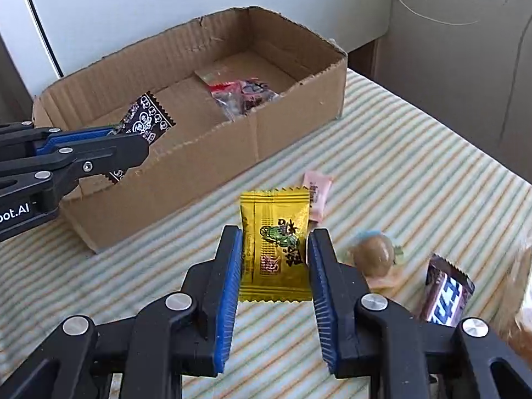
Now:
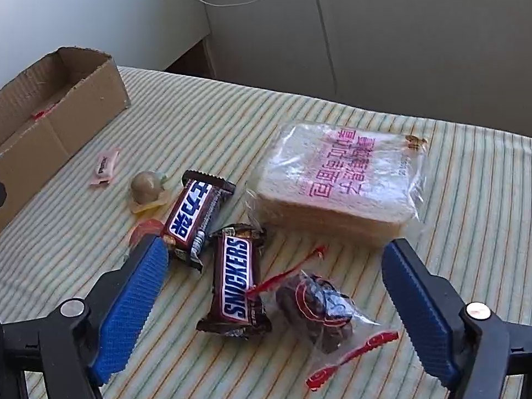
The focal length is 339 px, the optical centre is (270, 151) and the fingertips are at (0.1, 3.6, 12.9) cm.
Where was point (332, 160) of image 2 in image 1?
out of view
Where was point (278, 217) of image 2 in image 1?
[525, 348]
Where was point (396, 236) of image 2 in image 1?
out of view
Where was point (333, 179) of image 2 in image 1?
out of view
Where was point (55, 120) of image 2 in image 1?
[263, 116]
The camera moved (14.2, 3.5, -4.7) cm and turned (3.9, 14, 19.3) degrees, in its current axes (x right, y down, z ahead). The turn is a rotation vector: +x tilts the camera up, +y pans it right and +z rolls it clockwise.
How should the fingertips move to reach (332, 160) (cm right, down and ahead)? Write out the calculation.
Match in image 1: out of view, so can't triangulate
Depth ≈ 21.7 cm
Right of the camera = (x - centre x) × depth / focal length = (332 - 270) × 21.7 / 339 = 4.0 cm
Down from the camera = (y - centre y) × depth / focal length = (160 - 151) × 21.7 / 339 = 0.6 cm
Offset = (right, down, depth) - fingertips = (4.0, 0.6, 21.7) - (0.1, 3.6, 12.9) = (3.9, -3.0, 8.8) cm
Between the fingers? no
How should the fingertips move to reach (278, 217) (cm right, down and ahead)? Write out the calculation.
Match in image 1: (525, 348)
Lens distortion: too large to triangulate
Depth ≈ 21.0 cm
Right of the camera = (x - centre x) × depth / focal length = (278 - 270) × 21.0 / 339 = 0.5 cm
Down from the camera = (y - centre y) × depth / focal length = (217 - 151) × 21.0 / 339 = 4.1 cm
Offset = (right, down, depth) - fingertips = (0.5, 4.1, 21.0) - (0.1, 3.6, 12.9) = (0.4, 0.5, 8.1) cm
Between the fingers? no
